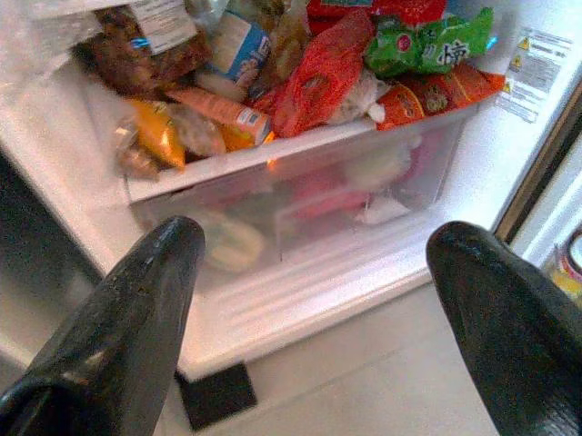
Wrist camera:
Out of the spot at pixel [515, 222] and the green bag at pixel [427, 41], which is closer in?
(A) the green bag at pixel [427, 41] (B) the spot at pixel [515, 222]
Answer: A
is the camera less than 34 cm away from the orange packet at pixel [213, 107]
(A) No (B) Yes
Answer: A
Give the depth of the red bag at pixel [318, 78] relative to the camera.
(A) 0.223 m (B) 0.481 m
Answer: B
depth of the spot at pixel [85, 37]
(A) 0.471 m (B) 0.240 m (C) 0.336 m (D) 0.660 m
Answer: C
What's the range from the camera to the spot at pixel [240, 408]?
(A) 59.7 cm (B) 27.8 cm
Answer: A
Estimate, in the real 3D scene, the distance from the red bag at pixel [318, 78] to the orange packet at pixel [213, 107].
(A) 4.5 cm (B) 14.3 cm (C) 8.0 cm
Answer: B
